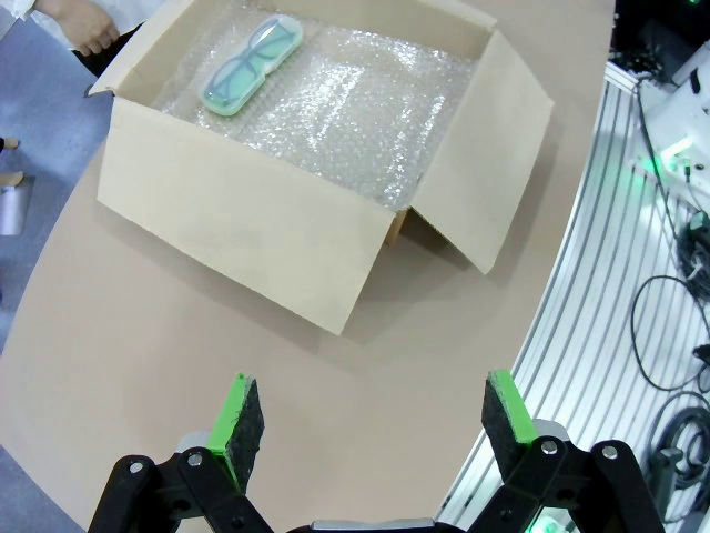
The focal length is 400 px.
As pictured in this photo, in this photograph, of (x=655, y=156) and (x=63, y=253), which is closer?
(x=63, y=253)

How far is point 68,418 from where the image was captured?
38.8cm

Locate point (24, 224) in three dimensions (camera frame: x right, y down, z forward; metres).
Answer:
(-1.574, -0.228, 1.450)

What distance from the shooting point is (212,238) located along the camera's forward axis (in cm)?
38.4

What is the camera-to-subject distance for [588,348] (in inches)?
21.02

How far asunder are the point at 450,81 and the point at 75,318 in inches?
21.90

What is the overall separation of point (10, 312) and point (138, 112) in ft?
5.63

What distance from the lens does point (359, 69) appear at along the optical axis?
1.512 ft

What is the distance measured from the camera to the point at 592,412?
51.2cm

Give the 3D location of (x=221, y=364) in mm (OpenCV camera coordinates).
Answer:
(-141, 97, 402)

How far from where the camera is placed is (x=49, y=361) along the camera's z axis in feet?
1.32

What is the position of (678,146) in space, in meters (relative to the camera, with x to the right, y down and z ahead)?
(0.584, -0.228, 0.530)

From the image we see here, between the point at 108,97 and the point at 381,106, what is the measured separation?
70.18 inches

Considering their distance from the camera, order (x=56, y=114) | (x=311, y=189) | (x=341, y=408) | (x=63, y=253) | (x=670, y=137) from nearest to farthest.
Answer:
1. (x=311, y=189)
2. (x=341, y=408)
3. (x=63, y=253)
4. (x=670, y=137)
5. (x=56, y=114)

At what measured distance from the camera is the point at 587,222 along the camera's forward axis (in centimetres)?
57.6

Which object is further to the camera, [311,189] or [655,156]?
[655,156]

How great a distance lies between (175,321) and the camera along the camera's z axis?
16.21 inches

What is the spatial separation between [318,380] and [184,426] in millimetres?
159

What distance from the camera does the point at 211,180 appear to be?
372 mm

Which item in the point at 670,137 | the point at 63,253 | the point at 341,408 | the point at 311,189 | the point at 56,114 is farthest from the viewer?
the point at 56,114

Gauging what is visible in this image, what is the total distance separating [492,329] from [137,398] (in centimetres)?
39.9

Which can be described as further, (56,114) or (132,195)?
(56,114)

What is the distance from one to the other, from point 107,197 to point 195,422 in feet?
0.90
